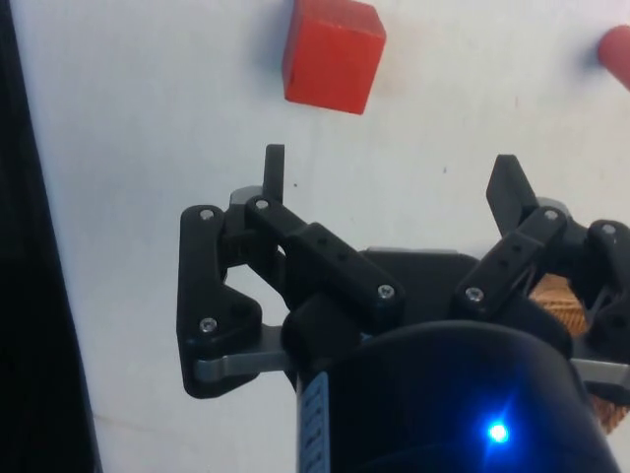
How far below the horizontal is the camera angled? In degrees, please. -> approximately 51 degrees
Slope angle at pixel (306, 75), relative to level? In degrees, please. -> approximately 2 degrees
